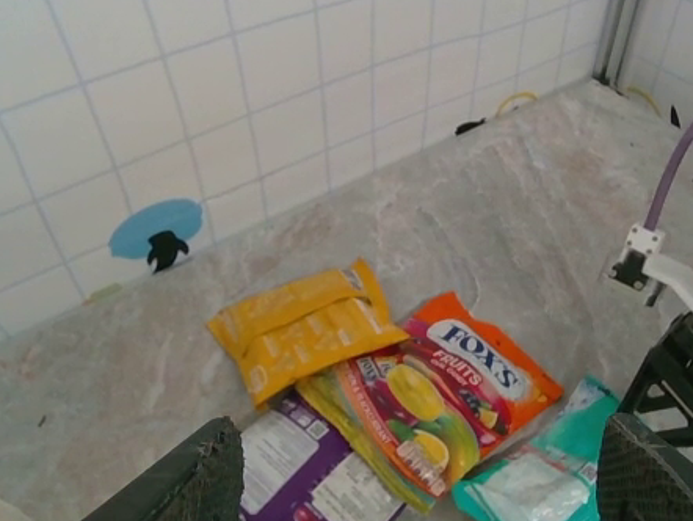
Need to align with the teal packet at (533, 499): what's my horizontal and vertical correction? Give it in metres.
0.079 metres to the right, 0.270 metres down

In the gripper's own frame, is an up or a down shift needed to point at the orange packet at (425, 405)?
down

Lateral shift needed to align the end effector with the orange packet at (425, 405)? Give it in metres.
0.007 metres to the right

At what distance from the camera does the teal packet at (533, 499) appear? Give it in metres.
0.407 metres

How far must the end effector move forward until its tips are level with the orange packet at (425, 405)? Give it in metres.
0.268 metres

